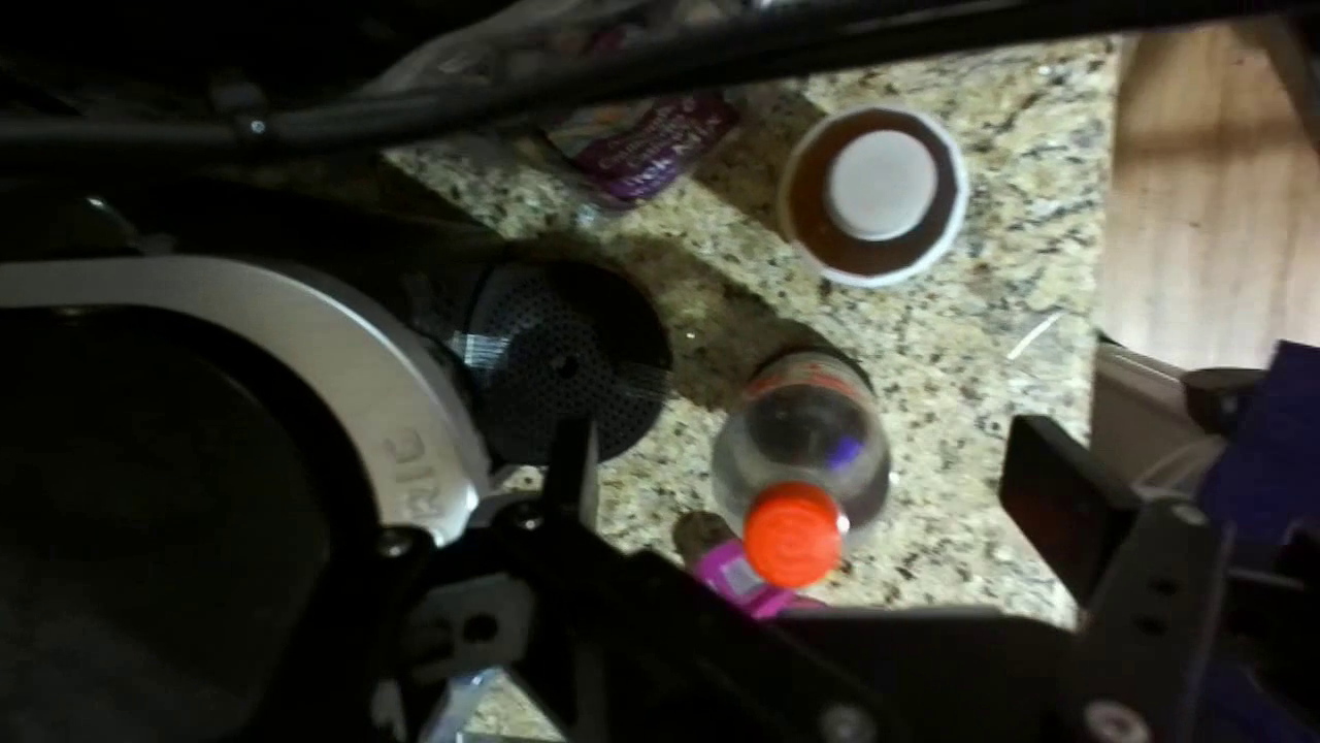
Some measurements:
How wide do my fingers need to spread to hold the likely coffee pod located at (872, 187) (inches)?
Something like 2.6 inches.
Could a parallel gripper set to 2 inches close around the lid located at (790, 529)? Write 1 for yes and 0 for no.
1
